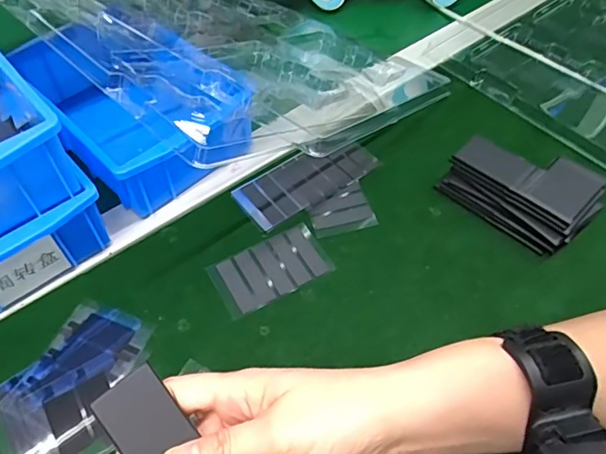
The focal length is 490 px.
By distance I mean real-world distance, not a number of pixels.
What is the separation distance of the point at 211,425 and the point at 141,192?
0.187 m

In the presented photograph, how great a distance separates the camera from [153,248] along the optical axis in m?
0.383

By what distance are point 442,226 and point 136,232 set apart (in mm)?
244

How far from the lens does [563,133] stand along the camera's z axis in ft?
1.533

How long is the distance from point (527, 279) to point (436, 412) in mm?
181

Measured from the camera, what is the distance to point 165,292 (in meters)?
0.359

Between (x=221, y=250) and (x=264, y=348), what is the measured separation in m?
0.088

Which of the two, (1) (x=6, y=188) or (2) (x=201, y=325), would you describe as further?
(2) (x=201, y=325)

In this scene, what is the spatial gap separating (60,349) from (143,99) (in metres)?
0.219

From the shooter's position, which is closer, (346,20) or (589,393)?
(589,393)

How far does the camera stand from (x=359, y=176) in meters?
0.428

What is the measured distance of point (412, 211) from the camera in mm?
407

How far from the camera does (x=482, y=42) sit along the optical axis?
55.9cm

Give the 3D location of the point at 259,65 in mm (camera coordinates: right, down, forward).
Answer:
(-39, -144, 439)

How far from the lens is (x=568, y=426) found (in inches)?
9.64

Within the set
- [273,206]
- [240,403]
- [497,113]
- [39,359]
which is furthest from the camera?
[497,113]

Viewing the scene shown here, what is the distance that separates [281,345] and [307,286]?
0.049m

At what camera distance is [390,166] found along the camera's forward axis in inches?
17.57

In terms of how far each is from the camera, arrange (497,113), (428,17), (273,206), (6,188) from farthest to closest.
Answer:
(428,17), (497,113), (273,206), (6,188)

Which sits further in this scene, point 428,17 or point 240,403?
point 428,17

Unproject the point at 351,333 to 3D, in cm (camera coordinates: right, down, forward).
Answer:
(3.3, 7.3, 34.2)

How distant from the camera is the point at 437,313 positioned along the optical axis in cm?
35.2

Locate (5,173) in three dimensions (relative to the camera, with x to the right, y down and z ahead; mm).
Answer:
(-173, -31, 277)
